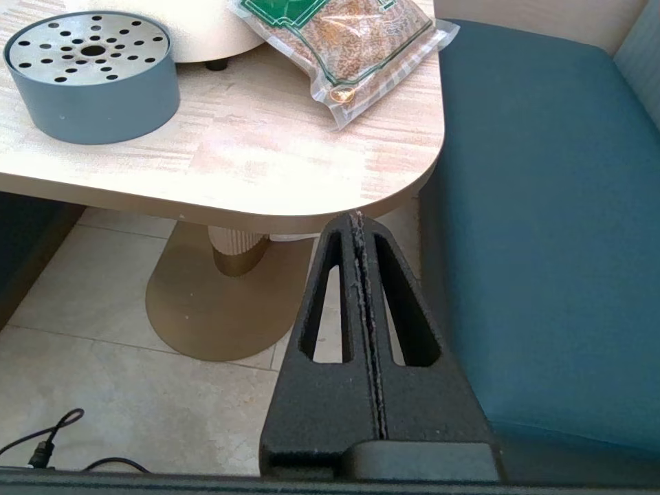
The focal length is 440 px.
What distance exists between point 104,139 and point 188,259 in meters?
0.81

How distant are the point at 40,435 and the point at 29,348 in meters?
0.20

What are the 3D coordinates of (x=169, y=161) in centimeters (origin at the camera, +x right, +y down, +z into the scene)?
(-12.8, -6.8, 34.5)

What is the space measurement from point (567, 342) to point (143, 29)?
622 mm

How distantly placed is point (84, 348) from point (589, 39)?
5.222ft

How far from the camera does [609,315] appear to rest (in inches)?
25.23

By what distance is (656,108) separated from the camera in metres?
1.06

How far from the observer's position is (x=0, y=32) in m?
0.43

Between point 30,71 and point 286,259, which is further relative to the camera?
point 286,259

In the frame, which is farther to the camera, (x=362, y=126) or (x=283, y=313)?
(x=283, y=313)

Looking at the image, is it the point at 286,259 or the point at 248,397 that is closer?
the point at 248,397

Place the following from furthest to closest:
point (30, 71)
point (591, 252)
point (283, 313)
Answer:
point (283, 313)
point (591, 252)
point (30, 71)

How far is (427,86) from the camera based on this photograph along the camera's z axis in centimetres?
44.0

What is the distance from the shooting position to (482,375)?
576 mm

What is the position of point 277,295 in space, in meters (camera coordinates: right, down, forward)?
(-0.131, 0.119, 1.080)

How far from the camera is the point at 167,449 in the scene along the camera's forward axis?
842mm

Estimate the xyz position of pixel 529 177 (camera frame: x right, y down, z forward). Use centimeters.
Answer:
(36.3, -12.7, 81.7)

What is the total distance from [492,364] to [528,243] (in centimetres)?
23.3

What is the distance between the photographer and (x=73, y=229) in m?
1.16

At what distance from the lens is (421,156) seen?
381mm

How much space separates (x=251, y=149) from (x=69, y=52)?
0.526ft

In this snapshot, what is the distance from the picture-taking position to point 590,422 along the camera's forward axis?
1.790 ft

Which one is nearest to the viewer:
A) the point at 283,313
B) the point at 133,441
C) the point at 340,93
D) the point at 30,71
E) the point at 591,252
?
the point at 30,71
